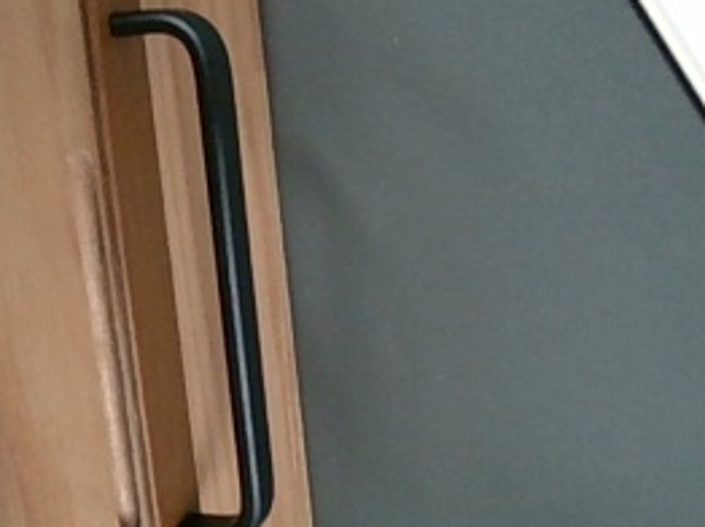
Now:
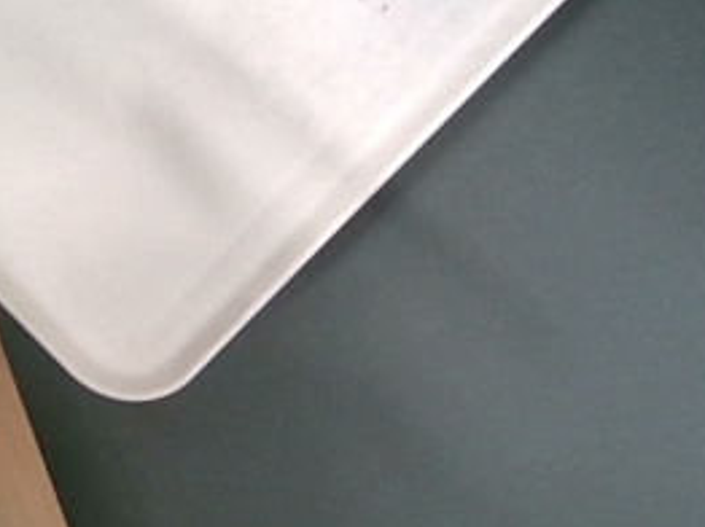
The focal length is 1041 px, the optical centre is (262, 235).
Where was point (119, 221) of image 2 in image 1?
out of view
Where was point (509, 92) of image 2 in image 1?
out of view
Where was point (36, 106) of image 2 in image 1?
out of view
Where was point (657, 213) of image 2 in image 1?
out of view
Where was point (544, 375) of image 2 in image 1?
out of view
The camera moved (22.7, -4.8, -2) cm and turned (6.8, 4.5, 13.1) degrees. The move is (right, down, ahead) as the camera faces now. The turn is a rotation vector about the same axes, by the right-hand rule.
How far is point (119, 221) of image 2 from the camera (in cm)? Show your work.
In image 1: out of view, so can't triangulate
Depth by eye ~ 38.9 cm
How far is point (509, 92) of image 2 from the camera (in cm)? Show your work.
In image 1: out of view, so can't triangulate
Depth by eye ~ 35.0 cm
